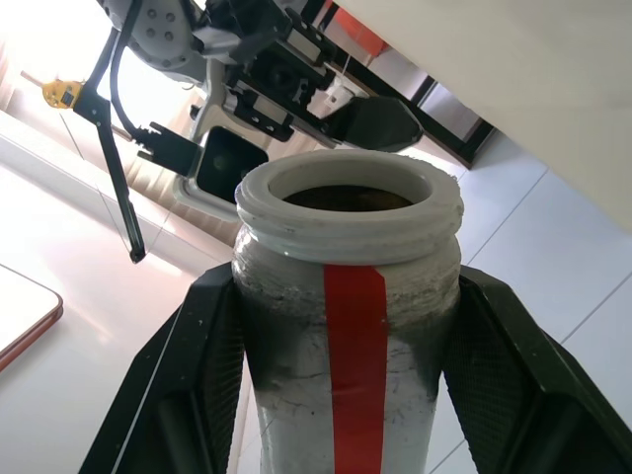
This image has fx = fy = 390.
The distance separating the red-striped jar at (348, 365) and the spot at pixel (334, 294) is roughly 15 mm.
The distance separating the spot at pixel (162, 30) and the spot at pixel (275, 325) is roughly 227 mm.
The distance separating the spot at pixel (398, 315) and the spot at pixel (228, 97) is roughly 178 mm.
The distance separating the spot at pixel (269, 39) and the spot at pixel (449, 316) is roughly 158 mm.
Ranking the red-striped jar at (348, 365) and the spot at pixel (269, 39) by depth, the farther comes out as the spot at pixel (269, 39).
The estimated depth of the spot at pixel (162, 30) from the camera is 229 mm.
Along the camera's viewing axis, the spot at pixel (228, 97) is 208 mm out.
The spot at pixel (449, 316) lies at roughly 75 mm from the camera.
